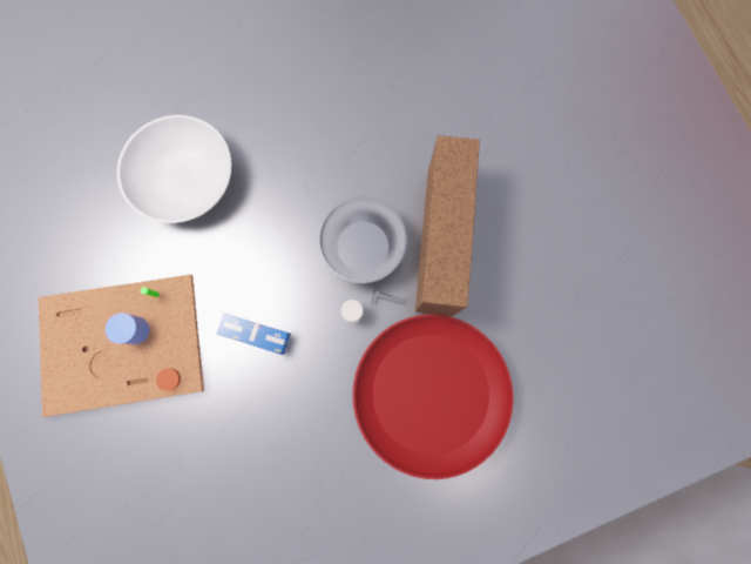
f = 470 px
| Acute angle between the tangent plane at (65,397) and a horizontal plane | 0 deg |
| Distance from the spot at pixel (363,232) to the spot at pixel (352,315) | 4.3 inches |
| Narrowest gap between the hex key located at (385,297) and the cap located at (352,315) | 0.5 inches |
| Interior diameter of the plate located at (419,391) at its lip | 6.9 inches |
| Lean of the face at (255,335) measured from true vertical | 90 deg |
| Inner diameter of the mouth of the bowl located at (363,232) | 3.8 inches |
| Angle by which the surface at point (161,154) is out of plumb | 53 deg |
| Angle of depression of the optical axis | 80 deg |
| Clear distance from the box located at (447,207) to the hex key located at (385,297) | 0.5 inches |
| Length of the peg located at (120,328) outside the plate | 1.3 inches |
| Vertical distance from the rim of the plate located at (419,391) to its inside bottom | 0.7 inches |
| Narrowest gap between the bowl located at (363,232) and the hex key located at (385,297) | 0.7 inches |
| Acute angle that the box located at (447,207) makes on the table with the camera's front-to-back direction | 6 deg |
